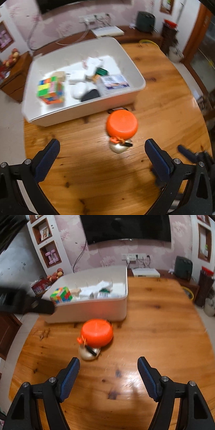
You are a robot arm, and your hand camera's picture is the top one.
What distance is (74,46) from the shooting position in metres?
0.293

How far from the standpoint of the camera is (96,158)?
0.759 ft

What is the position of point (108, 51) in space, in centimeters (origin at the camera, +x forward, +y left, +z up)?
(35.2, -0.5, 21.7)

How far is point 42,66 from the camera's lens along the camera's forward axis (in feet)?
1.002

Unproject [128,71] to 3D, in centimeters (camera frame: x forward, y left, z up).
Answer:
(28.0, -6.1, 10.7)

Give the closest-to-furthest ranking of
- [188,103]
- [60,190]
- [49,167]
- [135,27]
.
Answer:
[49,167] → [60,190] → [188,103] → [135,27]

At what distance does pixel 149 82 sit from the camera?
320 mm

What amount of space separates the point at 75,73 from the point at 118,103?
171mm

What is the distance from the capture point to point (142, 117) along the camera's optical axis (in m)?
0.272

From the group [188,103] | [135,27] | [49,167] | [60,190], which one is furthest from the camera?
[135,27]

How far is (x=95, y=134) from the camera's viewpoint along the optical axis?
10.06 inches

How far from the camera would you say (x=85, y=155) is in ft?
0.766

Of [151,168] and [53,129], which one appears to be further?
[53,129]

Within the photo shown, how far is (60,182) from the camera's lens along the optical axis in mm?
198

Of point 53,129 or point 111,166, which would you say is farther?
point 53,129

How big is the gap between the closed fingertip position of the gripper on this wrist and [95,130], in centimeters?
13.5

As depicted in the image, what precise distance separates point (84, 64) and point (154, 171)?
413mm

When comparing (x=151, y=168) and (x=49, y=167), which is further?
(x=151, y=168)

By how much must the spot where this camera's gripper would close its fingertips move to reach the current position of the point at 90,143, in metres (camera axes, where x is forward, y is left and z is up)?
(0.117, 0.035, -0.053)

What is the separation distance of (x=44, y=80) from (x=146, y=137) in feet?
1.034

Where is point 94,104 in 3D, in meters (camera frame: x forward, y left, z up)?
(0.217, 0.029, 0.005)

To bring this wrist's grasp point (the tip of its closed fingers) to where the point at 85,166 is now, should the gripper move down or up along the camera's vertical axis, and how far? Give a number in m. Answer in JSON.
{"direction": "down", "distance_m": 0.109}

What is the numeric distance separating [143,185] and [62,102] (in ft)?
1.105

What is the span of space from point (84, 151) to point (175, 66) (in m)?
1.693

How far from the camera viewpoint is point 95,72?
0.295 meters

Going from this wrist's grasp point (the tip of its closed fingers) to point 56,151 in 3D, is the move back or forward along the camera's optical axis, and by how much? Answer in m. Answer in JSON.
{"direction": "back", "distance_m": 0.033}

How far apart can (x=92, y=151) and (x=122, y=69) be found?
10.47 inches
